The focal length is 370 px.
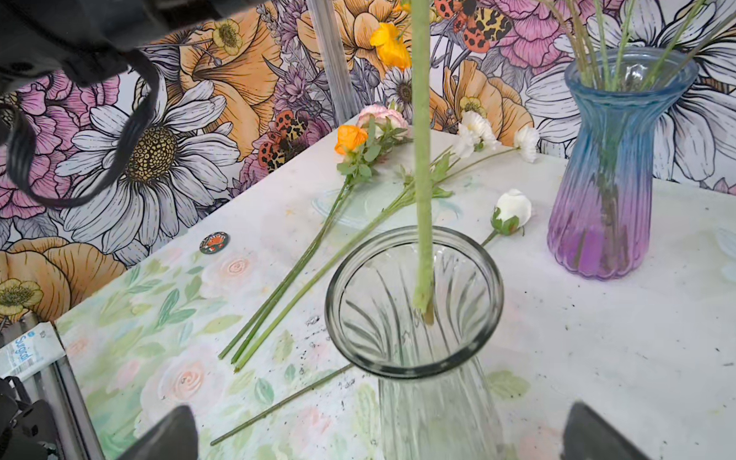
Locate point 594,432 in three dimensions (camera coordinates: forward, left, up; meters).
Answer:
(0.080, -0.049, -0.041)

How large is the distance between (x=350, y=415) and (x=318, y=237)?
0.902 ft

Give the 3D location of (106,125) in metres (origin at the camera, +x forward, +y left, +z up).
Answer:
(0.620, 0.432, 0.163)

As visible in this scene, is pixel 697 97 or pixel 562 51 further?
pixel 562 51

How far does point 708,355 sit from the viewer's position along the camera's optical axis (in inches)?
13.67

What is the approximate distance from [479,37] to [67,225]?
75.4 centimetres

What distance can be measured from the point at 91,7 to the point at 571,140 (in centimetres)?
68.1

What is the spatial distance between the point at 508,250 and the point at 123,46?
48.3 cm

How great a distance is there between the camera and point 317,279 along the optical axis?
0.538m

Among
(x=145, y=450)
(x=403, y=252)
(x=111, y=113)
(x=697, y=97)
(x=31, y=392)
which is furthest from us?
(x=111, y=113)

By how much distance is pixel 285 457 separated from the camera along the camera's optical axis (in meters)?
0.375

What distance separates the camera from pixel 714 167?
1.618ft

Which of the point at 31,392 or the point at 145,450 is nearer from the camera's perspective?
the point at 145,450

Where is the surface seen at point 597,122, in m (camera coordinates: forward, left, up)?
(0.331, -0.213, 0.092)

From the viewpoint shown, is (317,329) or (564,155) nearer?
(317,329)

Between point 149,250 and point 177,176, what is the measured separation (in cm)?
14.4

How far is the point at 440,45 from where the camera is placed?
685mm

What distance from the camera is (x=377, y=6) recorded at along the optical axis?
734 millimetres

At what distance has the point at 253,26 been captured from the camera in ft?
2.416

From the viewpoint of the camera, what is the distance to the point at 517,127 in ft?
2.205

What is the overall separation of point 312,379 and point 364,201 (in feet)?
1.005

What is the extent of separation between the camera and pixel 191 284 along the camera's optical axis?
59.3 cm

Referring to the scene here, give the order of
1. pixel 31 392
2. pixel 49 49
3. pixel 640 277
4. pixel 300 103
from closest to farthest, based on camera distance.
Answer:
pixel 49 49 → pixel 640 277 → pixel 31 392 → pixel 300 103
